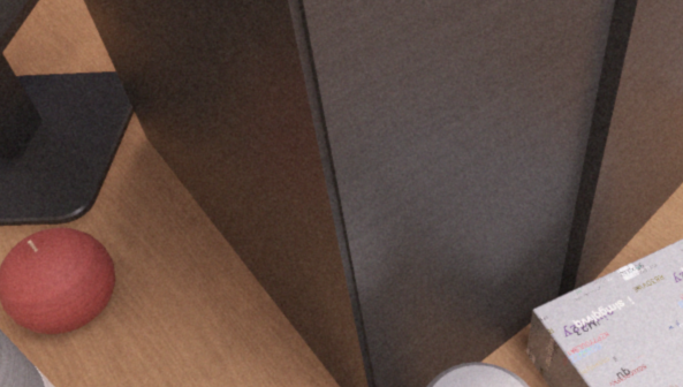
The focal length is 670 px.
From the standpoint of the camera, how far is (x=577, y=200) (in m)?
0.43

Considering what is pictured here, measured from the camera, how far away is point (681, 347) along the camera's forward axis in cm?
41.3

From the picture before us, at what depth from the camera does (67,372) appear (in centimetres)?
53.4

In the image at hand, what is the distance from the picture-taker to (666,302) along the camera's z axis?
435 millimetres

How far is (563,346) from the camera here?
0.42m

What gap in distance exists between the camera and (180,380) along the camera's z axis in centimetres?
51.6

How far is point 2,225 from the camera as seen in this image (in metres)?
0.65

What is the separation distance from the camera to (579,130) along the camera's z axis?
0.38m

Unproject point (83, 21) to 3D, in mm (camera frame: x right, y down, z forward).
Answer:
(-325, -219, 882)

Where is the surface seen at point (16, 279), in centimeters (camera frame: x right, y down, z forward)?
(-23.3, 6.2, 51.0)

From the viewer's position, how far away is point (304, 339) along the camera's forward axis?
0.52 meters
